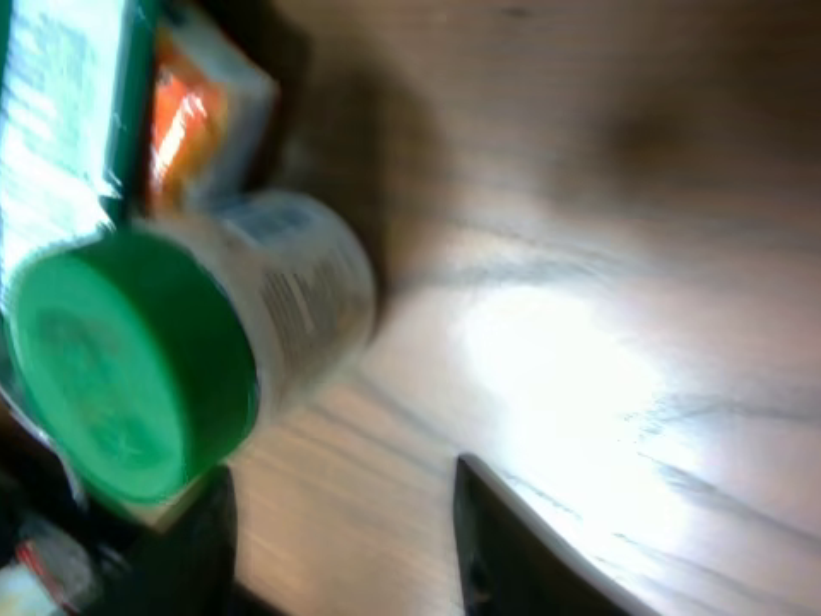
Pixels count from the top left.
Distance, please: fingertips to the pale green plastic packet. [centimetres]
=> I'd put it at 14.1cm.
